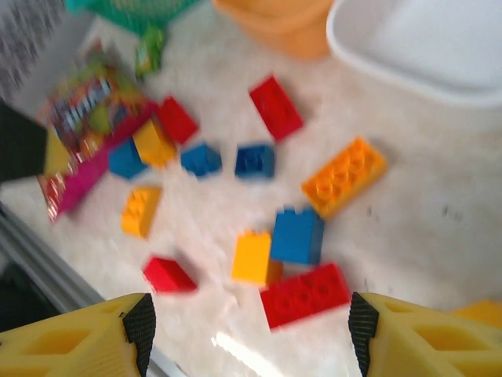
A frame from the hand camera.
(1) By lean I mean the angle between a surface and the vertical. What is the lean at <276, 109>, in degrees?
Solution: About 88°
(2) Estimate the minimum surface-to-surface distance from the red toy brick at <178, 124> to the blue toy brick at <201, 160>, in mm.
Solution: About 42 millimeters
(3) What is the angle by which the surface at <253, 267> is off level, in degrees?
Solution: About 1°
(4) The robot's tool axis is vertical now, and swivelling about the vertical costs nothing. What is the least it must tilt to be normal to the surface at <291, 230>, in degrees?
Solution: About 1°
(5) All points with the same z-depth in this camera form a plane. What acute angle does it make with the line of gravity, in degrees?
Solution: About 56°
